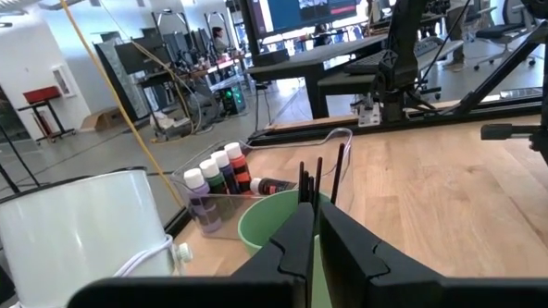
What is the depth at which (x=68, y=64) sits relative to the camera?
520.2 cm

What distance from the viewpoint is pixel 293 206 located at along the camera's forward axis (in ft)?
0.94

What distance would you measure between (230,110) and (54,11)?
326.9 cm

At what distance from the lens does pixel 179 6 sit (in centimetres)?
523.0

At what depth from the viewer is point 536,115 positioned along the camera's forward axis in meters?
0.59

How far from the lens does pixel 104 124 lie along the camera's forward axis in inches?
216.32

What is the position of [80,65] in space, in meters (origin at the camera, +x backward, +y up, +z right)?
(-5.306, 1.541, -3.343)

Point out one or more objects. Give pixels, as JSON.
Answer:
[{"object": "green cup", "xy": [269, 227]}]

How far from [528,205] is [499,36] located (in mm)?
4396

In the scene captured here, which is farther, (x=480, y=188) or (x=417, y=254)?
(x=480, y=188)

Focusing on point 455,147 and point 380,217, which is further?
point 455,147

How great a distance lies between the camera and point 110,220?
0.718ft

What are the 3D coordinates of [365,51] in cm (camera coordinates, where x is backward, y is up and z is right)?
(-133.5, 46.1, 41.0)

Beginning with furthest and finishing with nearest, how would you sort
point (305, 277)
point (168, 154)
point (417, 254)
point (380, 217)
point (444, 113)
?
point (168, 154), point (444, 113), point (380, 217), point (417, 254), point (305, 277)

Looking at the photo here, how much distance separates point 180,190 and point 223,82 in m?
4.81

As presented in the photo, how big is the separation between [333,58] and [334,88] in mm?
153

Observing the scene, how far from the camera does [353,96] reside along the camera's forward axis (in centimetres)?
110.5

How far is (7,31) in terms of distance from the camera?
501.1cm
